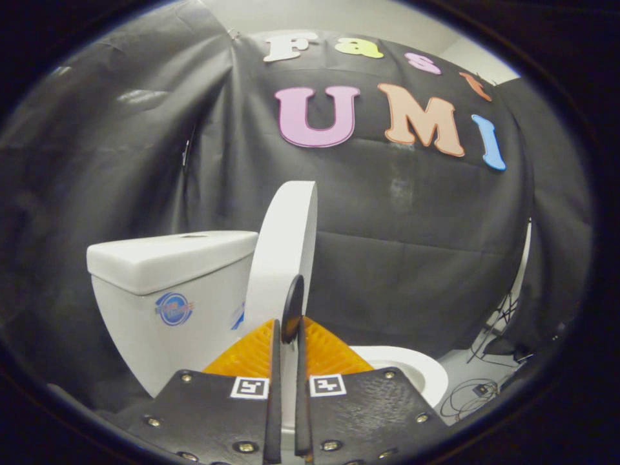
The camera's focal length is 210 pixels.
Depth reading at point 278,152 (cm)? -> 77.5 cm or so.
Which one is closer up, point 147,108 or point 315,315? -> The closer one is point 147,108.
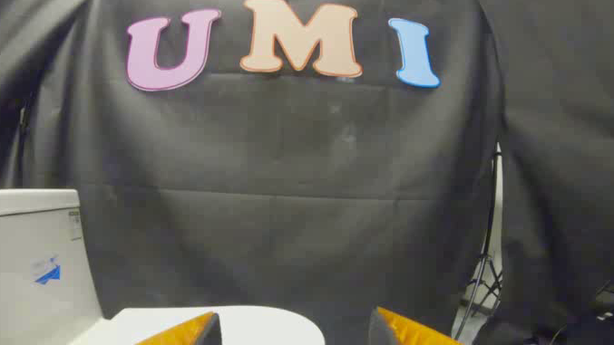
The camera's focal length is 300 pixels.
Depth reading at the black cloth wall at 291,185 (cm)? -> 84.1 cm or so.
Which one is closer up, point 46,224 or point 174,119? -> The closer one is point 46,224.
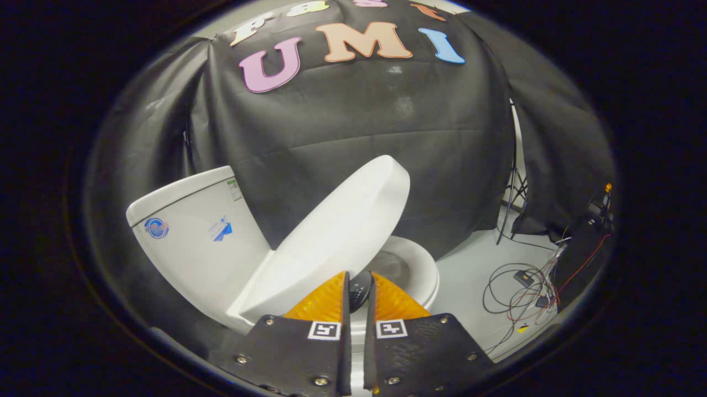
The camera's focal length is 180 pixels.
Depth reading at the seat at 422,264 (cm)? -> 34.3 cm or so.
